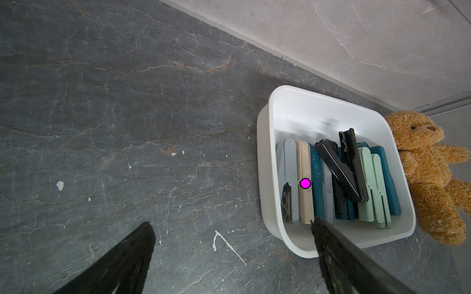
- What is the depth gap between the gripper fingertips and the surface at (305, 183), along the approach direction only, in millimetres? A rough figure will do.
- Roughly 167 millimeters.
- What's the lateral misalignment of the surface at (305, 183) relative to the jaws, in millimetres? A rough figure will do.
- Right: 126 millimeters.
